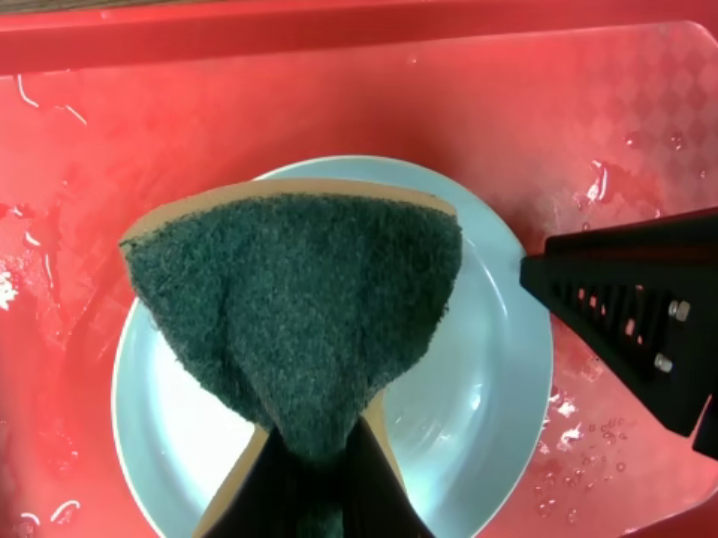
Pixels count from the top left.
**How far is it from the sponge at column 292, row 299 over to the spot at pixel column 456, row 483? Give it in centimetres.**
19.6

**Which is the more faraway one, the sponge at column 292, row 299 or the spot at pixel column 456, row 483?**
spot at pixel column 456, row 483

**How far away does the spot at pixel column 187, row 260 sit from the point where this was shot? Give it in centimetres.**
7.2

